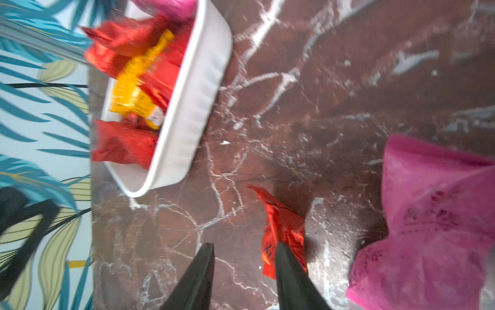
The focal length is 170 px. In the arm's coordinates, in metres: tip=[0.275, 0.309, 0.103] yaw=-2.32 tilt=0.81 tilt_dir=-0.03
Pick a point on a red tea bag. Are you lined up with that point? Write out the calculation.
Red tea bag: pixel (284, 227)
Going straight down, the gripper lands at: (280, 228)
Offset right in the image ≈ 0.002 m
Offset up in the image ≈ -0.001 m
Image right, in the arm's axes = (cos(yaw), sin(yaw)) = (cos(-2.32), sin(-2.32)) = (-0.681, -0.732)
Image up, in the arm's axes = (-sin(yaw), cos(yaw)) = (0.732, -0.681)
Move = offset right * image right + offset up * image up = 0.002 * (-0.681, -0.732) + (-0.001) * (0.732, -0.681) = (-0.002, -0.001) m
Goal = tip + move = (0.275, 0.309) + (-0.002, -0.001) = (0.273, 0.308) m
Distance to move = sqrt((-0.002)^2 + (-0.001)^2) = 0.002 m
Lined up (within 0.02 m)? 0.002 < 0.02, so yes
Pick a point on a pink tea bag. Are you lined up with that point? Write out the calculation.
Pink tea bag: pixel (433, 227)
Going straight down, the gripper lands at: (280, 228)
Offset right in the image ≈ 0.085 m
Offset up in the image ≈ 0.015 m
Image right, in the arm's axes = (cos(yaw), sin(yaw)) = (cos(-2.32), sin(-2.32)) = (-0.681, -0.732)
Image up, in the arm's axes = (-sin(yaw), cos(yaw)) = (0.732, -0.681)
Move = offset right * image right + offset up * image up = 0.085 * (-0.681, -0.732) + 0.015 * (0.732, -0.681) = (-0.047, -0.072) m
Goal = tip + move = (0.275, 0.309) + (-0.047, -0.072) = (0.228, 0.237) m
Distance to move = sqrt((-0.047)^2 + (-0.072)^2) = 0.086 m
Lined up (within 0.02 m)? 0.086 >= 0.02, so no
